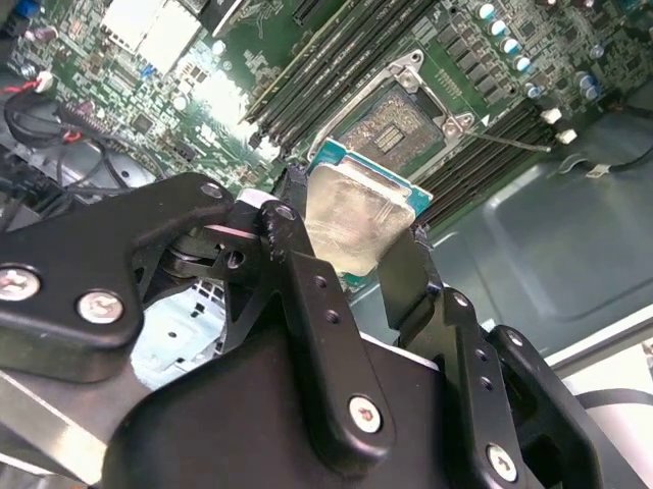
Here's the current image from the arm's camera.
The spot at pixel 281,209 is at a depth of 5 inches.
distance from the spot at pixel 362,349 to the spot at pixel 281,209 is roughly 2 inches
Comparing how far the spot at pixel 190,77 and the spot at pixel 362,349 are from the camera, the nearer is the spot at pixel 362,349.
